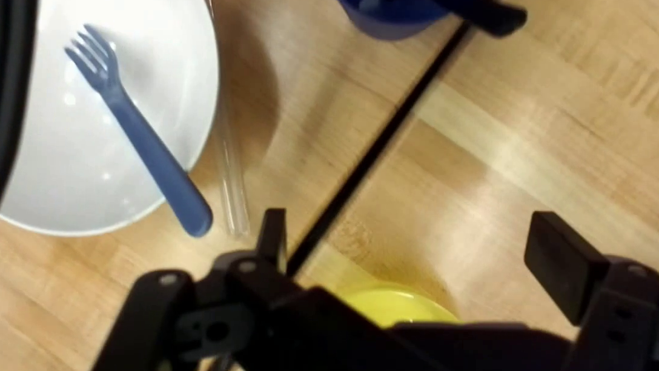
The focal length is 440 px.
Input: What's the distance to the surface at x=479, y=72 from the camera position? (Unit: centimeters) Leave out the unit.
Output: 28.6
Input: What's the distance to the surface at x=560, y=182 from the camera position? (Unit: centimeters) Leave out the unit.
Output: 29.0
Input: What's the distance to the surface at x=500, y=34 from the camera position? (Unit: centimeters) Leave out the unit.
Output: 15.8
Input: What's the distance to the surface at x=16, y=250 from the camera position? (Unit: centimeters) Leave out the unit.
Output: 33.8
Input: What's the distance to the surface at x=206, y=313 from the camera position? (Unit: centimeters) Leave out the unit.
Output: 11.1
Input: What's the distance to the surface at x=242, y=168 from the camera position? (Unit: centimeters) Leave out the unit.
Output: 31.0
